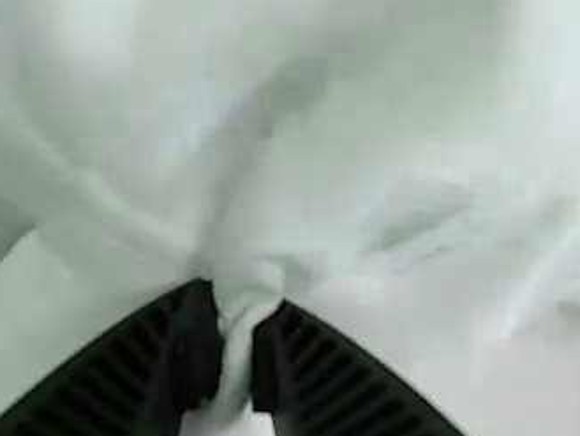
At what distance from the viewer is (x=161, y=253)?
14.8 centimetres

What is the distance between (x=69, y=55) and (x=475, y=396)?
126mm

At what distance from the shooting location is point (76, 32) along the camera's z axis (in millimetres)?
130

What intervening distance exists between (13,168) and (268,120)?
4.7 cm

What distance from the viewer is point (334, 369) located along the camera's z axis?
0.118 m

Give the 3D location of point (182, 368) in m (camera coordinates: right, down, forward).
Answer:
(-0.017, 0.024, 0.126)

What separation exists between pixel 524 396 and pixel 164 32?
0.418ft

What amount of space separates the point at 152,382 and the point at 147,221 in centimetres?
4.3

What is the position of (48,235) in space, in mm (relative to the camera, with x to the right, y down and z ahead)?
(-46, 3, 149)

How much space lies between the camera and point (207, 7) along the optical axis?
0.132 metres

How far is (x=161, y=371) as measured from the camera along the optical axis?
0.372 feet

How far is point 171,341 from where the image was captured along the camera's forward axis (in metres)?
0.122

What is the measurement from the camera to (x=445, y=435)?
0.332ft

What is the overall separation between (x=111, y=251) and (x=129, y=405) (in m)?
0.047

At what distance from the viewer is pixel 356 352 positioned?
0.121 meters

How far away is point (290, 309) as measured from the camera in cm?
13.4

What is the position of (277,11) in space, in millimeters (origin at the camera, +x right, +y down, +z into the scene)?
(-2, -35, 134)
